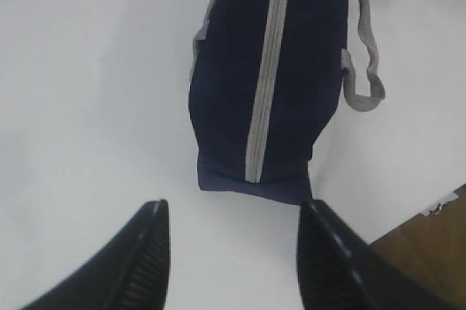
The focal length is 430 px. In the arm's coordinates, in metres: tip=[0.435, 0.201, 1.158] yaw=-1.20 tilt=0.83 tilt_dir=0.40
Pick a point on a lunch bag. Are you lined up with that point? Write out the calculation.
Lunch bag: at (275, 52)
Going straight down, the gripper lands at: (240, 308)
Gap right in the image ≈ 0.031 m
Gap up in the image ≈ 0.179 m
Image right, in the arm's axes = (cos(yaw), sin(yaw)) = (cos(-1.20), sin(-1.20)) = (0.362, -0.932)
Image up, in the arm's axes = (-sin(yaw), cos(yaw)) = (0.932, 0.362)
Move = gap right · image right + gap up · image up = 0.031 · (0.362, -0.932) + 0.179 · (0.932, 0.362) = (0.178, 0.036) m
Target = tip + move = (0.435, 0.201) + (0.178, 0.036) = (0.613, 0.237) m
Length of the move = √(0.178² + 0.036²) = 0.182 m
Lined up (within 0.02 m)? 0.182 ≥ 0.02, so no
